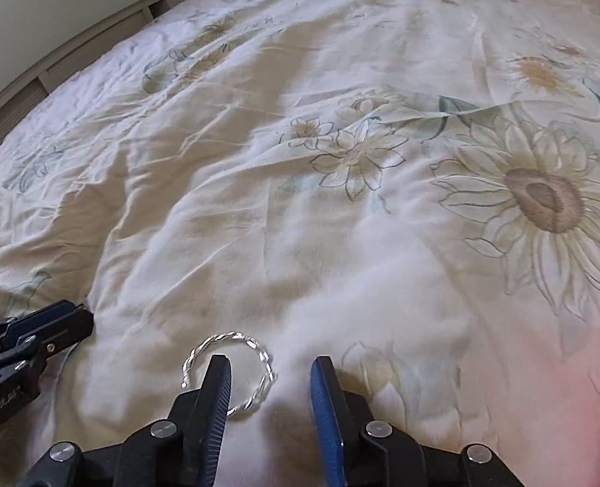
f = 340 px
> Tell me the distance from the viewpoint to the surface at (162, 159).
219 millimetres
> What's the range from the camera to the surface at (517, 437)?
89 millimetres
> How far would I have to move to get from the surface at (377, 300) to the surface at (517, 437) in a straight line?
80 millimetres
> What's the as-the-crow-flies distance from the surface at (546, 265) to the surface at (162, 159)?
239 millimetres
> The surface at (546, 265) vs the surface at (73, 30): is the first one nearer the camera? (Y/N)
Y
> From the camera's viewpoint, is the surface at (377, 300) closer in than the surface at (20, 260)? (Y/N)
Y
